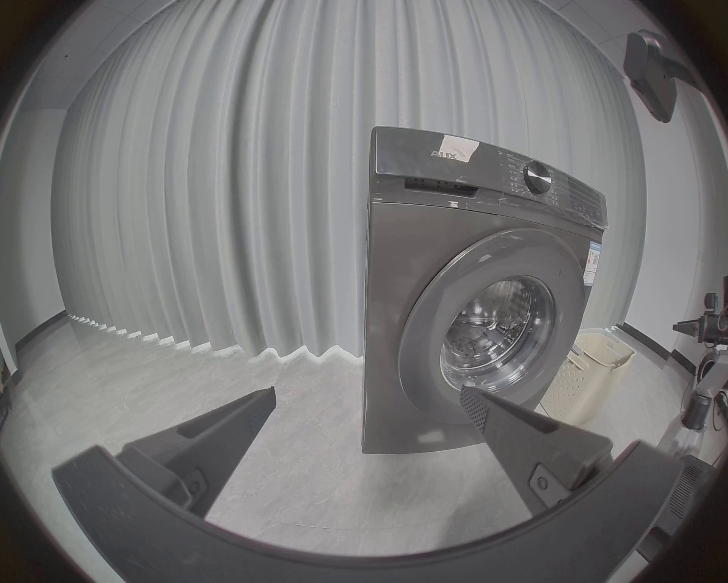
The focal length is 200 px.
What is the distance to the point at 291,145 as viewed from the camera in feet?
2.165

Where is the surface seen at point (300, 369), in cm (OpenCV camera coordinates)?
(-31.5, 38.9, 92.1)

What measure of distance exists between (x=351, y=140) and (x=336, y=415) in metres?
1.077

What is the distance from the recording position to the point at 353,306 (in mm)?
895

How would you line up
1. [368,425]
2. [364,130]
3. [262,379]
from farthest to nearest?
[262,379]
[364,130]
[368,425]

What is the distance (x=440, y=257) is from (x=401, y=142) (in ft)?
0.627

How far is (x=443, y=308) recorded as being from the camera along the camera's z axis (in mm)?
337

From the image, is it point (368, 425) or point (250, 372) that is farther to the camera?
point (250, 372)

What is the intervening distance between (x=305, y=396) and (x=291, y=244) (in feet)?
2.158

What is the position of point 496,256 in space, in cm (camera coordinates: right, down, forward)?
(24.0, -6.4, 31.4)

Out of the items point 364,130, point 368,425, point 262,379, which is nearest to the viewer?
point 368,425

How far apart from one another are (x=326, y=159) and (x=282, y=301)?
0.665 meters

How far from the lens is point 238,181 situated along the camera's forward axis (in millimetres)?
695

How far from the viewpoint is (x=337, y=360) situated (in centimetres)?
100.3

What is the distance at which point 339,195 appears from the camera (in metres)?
0.745

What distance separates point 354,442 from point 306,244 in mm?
777

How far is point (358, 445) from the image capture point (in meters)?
0.567

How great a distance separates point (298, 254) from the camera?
820mm

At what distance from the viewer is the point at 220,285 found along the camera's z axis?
2.856ft

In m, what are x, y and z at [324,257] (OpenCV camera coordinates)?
(-0.172, -0.147, 0.851)

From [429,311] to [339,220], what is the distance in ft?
1.951

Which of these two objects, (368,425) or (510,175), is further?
(368,425)

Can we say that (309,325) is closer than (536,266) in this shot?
No
